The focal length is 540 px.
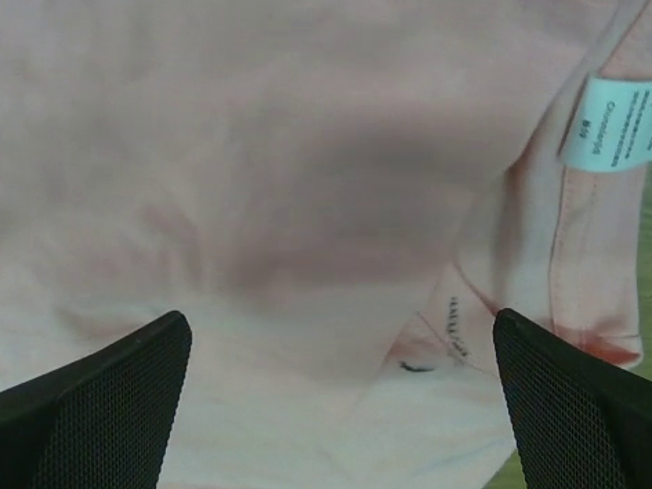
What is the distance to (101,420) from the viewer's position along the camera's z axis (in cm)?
10.2

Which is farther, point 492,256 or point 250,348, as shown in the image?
point 250,348

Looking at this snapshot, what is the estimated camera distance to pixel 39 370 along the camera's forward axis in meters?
0.228

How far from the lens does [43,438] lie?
85mm

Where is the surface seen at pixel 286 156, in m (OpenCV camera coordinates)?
(-0.012, -0.027, 0.168)

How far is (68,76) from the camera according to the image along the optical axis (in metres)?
0.162

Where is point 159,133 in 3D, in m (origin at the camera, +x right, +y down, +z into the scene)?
(-0.050, -0.034, 0.168)

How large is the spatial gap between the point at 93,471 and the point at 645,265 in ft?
0.566

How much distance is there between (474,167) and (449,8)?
0.153ft

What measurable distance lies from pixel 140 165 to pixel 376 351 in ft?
0.346

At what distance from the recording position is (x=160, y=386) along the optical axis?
0.130 metres

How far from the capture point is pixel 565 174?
0.163 m

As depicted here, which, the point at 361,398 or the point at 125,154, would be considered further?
the point at 361,398

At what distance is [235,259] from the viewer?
18.8 centimetres

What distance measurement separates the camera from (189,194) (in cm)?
17.8

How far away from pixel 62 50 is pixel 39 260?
0.263 ft

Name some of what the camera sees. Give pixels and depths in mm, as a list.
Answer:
- white label (622, 122): 146 mm

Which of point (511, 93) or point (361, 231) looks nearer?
point (511, 93)
